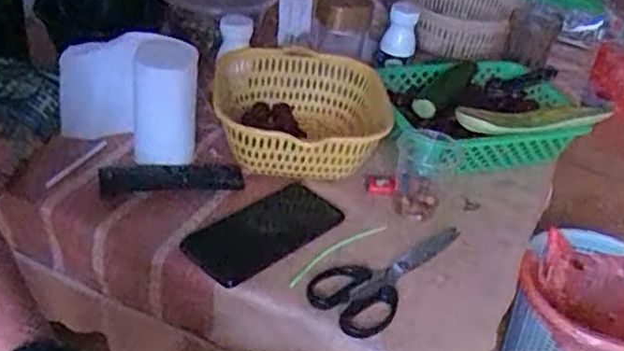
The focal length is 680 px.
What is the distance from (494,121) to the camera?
80.4 cm

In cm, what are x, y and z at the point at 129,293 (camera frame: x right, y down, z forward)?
(-18.5, 12.0, 69.0)

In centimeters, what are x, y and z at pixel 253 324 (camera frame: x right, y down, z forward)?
(-5.3, 13.8, 62.7)

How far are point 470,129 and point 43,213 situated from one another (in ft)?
1.57

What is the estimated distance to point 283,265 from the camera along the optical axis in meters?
0.65

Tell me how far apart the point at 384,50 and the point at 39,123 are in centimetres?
46.3

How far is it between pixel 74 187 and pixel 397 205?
33.7 centimetres

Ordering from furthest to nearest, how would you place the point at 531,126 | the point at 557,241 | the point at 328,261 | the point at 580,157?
the point at 580,157 → the point at 557,241 → the point at 531,126 → the point at 328,261

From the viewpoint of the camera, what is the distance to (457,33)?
39.77 inches

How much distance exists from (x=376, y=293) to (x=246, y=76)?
0.35 metres

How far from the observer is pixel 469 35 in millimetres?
1008

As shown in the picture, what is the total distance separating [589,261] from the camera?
1.10 meters

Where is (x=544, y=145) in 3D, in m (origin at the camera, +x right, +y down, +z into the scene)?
(0.273, -0.036, 0.809)

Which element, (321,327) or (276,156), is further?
(276,156)

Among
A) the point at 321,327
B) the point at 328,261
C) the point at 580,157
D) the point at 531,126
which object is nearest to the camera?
the point at 321,327

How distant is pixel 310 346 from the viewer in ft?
2.00

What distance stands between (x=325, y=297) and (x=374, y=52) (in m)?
0.45

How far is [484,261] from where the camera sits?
0.70 metres

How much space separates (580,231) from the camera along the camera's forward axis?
1099mm

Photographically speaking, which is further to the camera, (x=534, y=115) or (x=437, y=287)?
(x=534, y=115)

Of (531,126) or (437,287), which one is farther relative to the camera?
(531,126)

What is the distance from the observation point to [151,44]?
0.72 m

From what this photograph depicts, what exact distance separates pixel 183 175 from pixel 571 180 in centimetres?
108.1
